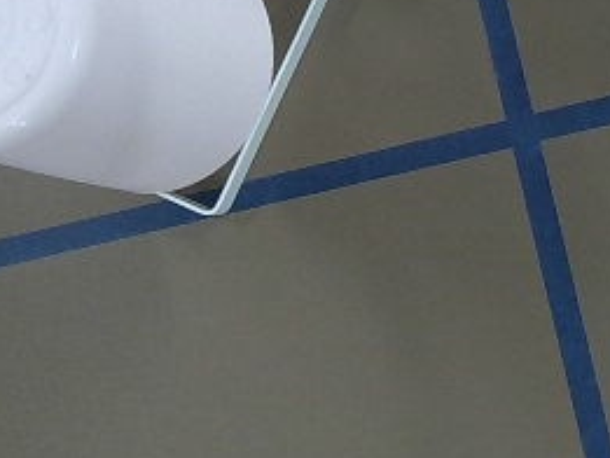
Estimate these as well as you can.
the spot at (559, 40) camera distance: 37.3 centimetres.
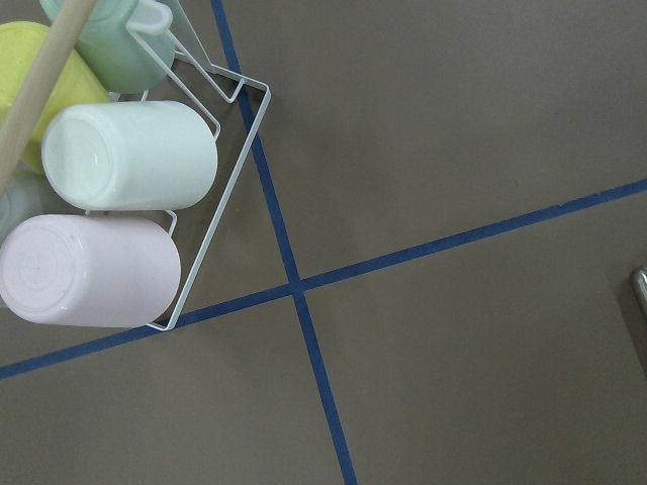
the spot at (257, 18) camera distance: 43.1 centimetres.
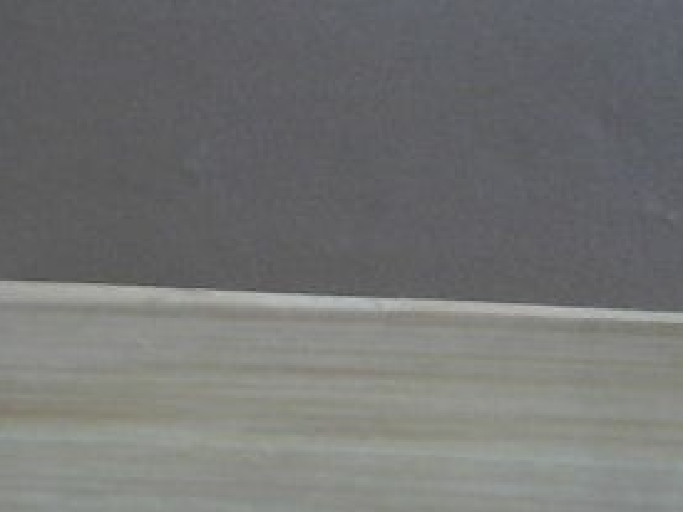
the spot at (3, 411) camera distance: 16.0 centimetres.
